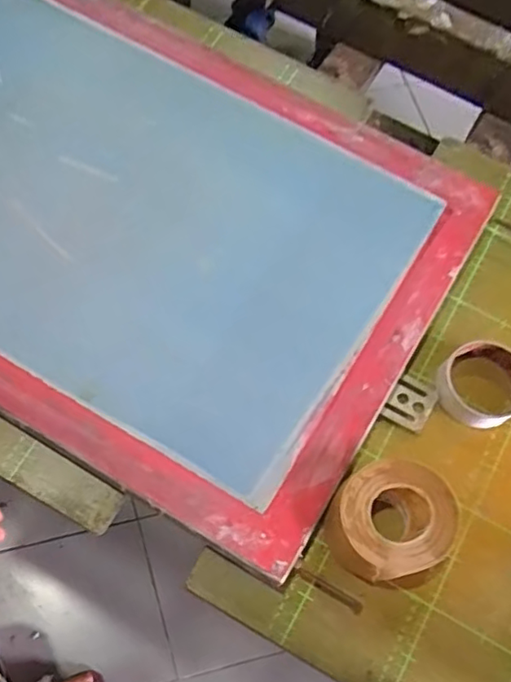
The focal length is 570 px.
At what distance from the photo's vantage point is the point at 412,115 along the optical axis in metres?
0.880

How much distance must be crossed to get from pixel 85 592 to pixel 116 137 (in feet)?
3.396

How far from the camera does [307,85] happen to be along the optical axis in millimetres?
773

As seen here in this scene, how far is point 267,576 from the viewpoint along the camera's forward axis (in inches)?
18.18

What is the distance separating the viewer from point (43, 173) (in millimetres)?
613

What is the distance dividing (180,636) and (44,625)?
0.330m

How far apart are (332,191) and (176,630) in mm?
1013

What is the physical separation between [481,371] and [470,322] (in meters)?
0.057

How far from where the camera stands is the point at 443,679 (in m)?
0.479

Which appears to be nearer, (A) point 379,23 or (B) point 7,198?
(B) point 7,198

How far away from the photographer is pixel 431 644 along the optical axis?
0.491m

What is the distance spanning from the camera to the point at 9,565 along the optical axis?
48.78 inches

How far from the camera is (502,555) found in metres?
0.548

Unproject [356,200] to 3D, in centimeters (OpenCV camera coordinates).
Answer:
(9.4, -12.9, 67.9)

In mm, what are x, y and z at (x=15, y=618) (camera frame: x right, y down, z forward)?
(-570, 658, 1179)

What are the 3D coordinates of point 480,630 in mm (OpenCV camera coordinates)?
(198, 259, 503)

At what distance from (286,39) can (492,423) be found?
548 millimetres

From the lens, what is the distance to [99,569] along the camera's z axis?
1.269 meters

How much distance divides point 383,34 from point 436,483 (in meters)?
0.558
